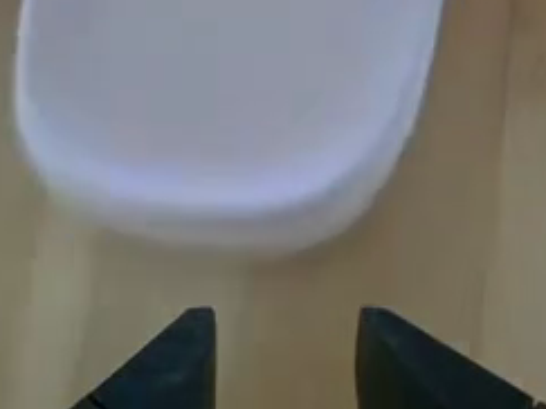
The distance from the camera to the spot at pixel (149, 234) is 15.3 cm.
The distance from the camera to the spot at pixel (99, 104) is 15.8 cm.
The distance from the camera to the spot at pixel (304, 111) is 15.7 cm.
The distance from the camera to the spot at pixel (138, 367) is 8.1 cm.
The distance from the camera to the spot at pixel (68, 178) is 15.4 cm.
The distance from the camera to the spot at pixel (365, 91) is 15.8 cm.
